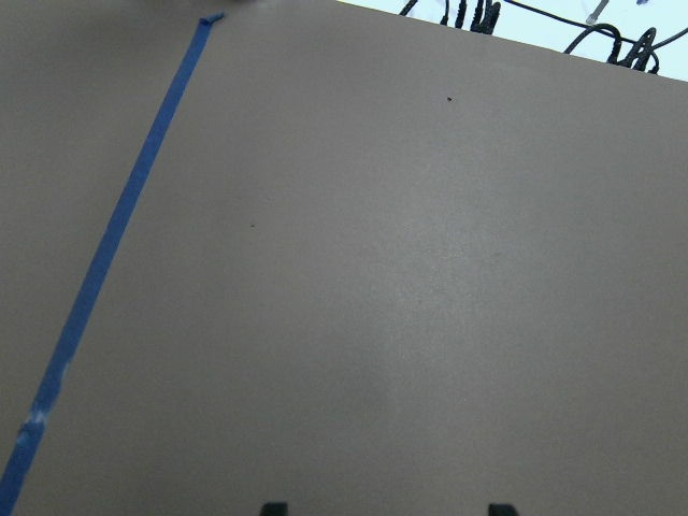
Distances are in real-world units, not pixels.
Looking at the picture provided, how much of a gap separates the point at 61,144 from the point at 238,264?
0.135 meters

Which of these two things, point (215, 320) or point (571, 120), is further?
point (571, 120)

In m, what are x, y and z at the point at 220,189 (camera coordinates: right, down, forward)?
(-0.076, -0.041, 0.305)

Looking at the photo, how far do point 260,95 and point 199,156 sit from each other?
66mm

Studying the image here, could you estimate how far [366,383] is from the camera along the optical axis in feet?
0.868

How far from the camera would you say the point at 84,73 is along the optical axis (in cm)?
33.0

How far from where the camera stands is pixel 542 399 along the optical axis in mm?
274

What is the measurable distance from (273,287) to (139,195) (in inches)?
3.91

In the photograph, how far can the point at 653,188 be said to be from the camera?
355mm

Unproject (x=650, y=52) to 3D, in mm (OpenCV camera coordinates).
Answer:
(295, -197, 477)

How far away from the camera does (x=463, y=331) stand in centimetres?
28.6

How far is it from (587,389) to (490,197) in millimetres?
132

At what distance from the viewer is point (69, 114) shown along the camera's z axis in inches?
12.38

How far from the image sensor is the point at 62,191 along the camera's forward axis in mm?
290

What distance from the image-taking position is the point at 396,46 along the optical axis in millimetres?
383

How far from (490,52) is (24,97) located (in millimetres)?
336

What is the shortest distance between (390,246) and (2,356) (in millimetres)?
213

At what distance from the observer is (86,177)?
296 mm

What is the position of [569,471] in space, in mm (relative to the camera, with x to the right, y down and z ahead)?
(117, 112, 258)

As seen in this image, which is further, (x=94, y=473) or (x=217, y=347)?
(x=217, y=347)

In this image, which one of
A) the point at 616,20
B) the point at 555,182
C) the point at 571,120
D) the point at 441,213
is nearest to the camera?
the point at 441,213

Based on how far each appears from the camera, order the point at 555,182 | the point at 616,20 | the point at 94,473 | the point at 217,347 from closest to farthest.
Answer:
1. the point at 94,473
2. the point at 217,347
3. the point at 555,182
4. the point at 616,20
